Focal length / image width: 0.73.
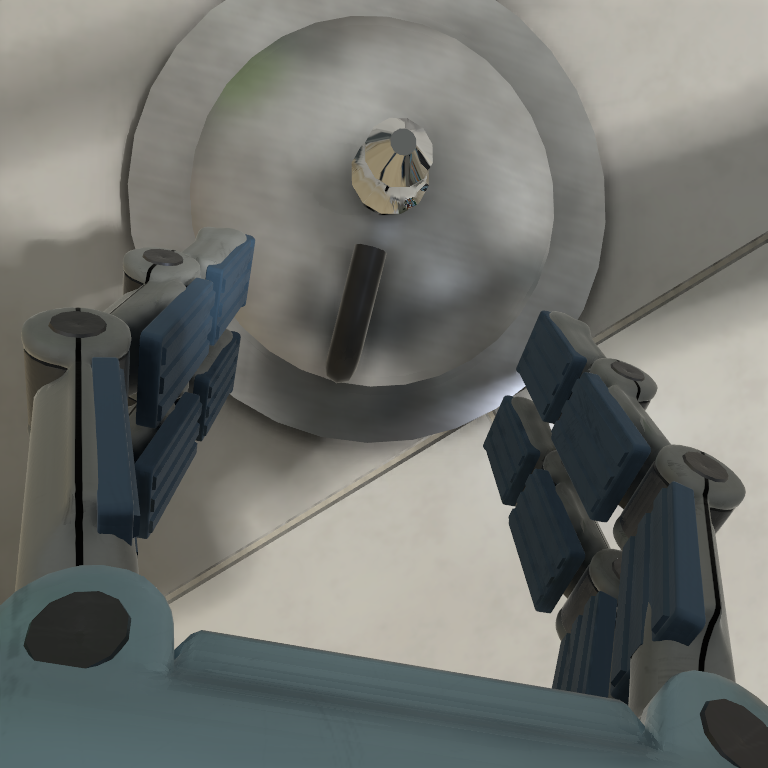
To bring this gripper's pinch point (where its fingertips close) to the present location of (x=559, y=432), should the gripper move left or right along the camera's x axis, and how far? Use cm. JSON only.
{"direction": "right", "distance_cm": 4.1}

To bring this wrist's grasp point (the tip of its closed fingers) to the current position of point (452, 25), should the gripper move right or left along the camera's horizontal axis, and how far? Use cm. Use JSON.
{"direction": "right", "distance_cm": 3.0}

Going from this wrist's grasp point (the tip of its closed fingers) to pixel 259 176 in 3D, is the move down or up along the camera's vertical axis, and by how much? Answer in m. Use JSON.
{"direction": "up", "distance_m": 0.079}

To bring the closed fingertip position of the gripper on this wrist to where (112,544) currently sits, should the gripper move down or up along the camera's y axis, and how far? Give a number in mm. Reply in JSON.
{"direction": "down", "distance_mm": 19}

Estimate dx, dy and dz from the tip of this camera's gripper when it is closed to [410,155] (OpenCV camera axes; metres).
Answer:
(0.009, -0.067, 0.022)

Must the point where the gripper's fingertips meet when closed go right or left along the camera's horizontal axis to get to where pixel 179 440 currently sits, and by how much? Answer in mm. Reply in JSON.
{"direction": "left", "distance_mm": 41}

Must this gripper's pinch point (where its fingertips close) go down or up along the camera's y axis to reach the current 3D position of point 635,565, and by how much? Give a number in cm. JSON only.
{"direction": "down", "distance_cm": 3.1}

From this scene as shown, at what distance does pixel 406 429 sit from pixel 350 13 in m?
0.172

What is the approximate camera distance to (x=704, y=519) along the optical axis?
88 mm

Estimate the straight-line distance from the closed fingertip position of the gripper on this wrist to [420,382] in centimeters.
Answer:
9.5

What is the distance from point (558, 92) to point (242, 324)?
0.167 metres

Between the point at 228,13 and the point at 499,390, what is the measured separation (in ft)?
0.619

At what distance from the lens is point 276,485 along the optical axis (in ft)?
0.823

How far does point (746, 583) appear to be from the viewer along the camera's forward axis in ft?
0.918

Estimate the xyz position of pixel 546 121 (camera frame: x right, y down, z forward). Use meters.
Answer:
(0.069, -0.112, 0.244)

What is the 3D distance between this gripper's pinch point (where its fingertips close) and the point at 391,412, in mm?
94

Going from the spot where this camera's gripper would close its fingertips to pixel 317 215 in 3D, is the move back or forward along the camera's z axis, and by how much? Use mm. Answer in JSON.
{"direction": "forward", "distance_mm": 76}

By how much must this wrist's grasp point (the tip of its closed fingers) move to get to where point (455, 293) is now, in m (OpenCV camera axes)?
(0.030, -0.035, 0.085)

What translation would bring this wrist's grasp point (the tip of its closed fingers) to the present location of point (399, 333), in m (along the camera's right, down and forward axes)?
(0.007, -0.019, 0.085)

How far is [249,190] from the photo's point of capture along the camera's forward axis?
8.80 inches
